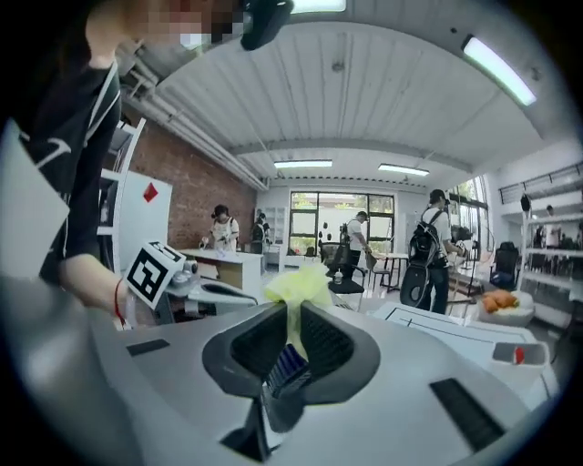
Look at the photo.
viewer distance to the spot at (385, 224): 391 cm.
the spot at (372, 195) depth (from camera): 394 cm.
camera-nearest of the spot at (247, 116) and the spot at (355, 185): The spot at (247, 116).
less depth (the spot at (218, 154) vs the spot at (312, 236)): The spot at (218, 154).
